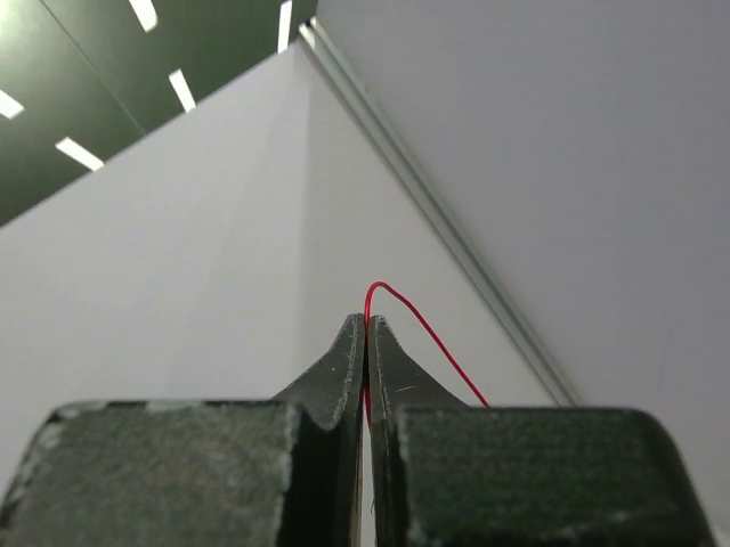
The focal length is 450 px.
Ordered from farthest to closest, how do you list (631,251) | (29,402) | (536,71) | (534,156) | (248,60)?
(248,60)
(29,402)
(534,156)
(631,251)
(536,71)

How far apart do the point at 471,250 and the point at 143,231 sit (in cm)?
44.1

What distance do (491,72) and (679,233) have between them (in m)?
0.202

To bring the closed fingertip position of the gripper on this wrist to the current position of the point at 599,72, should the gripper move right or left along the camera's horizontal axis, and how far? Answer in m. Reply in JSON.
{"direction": "right", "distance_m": 0.155}

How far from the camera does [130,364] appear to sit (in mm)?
557

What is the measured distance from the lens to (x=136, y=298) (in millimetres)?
559

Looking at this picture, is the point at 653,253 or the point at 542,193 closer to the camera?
the point at 653,253

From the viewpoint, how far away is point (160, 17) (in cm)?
215.2

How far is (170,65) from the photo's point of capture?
218.6 cm

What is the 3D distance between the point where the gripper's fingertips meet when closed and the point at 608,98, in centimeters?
26.3

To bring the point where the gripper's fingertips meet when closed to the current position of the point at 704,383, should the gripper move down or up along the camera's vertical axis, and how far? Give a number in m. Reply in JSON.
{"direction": "down", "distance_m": 0.083}

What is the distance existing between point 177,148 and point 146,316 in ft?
0.717

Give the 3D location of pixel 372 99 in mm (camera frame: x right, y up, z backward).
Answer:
(3, 241, -606)

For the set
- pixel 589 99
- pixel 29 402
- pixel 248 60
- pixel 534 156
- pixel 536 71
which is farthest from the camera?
pixel 248 60

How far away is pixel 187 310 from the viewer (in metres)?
0.573

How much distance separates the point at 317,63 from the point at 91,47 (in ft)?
6.919

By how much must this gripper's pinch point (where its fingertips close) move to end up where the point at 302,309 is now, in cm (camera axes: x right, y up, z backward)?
(-9.0, -2.8, -45.9)

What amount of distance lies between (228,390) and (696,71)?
22.26 inches

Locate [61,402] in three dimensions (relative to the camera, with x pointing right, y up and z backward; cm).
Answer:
(-37.8, -15.5, -53.9)

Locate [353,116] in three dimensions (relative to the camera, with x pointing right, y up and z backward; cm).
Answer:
(-2.4, 22.4, -62.6)

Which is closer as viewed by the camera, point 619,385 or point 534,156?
point 534,156

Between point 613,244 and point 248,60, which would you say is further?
point 248,60

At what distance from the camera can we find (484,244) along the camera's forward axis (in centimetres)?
61.4

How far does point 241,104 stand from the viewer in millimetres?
592

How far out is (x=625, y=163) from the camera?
0.323m

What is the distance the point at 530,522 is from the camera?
29mm

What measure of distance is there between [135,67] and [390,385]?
8.476 ft
